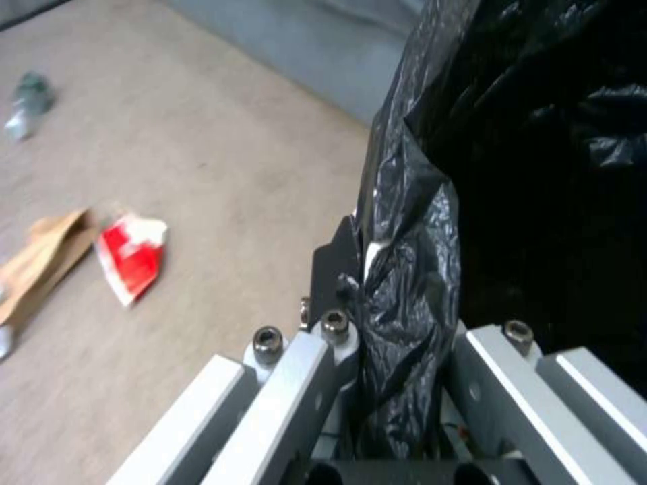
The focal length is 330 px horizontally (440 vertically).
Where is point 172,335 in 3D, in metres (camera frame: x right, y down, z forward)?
(-0.229, 0.100, 0.502)

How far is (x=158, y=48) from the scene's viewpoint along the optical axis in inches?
38.20

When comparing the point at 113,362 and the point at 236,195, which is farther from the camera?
the point at 236,195

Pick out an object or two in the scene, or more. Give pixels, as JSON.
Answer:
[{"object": "bag", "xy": [405, 283]}]

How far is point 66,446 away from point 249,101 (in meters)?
0.602

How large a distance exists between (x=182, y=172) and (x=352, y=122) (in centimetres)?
36.4

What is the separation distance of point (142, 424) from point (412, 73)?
47.6cm

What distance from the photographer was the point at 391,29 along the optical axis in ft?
1.727

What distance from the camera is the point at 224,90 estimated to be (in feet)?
2.692

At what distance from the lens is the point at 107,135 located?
0.775 meters

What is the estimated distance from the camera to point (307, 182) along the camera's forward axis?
2.083ft

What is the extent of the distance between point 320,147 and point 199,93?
364 mm

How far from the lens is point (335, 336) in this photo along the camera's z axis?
101 mm

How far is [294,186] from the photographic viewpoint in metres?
0.632

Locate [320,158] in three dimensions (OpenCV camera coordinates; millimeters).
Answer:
(-4, -133, 664)

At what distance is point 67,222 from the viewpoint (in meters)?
0.577

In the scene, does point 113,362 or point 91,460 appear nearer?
point 91,460

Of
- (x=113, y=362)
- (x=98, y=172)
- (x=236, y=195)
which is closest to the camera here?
(x=113, y=362)
